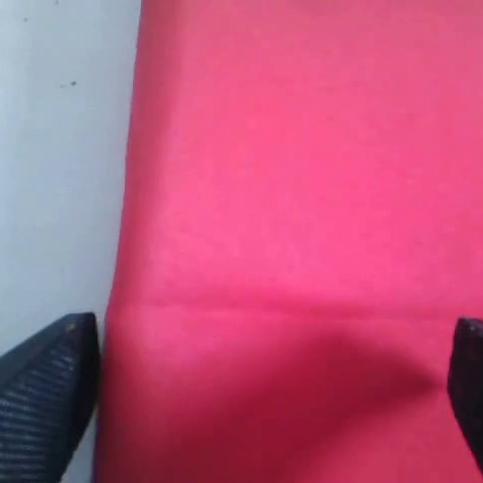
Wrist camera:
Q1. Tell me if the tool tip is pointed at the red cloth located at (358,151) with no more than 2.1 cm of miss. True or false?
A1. false

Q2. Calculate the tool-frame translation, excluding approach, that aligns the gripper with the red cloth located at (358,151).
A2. right: 2.2 cm; up: 4.0 cm

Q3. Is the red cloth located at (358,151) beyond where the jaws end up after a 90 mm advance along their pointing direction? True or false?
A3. false

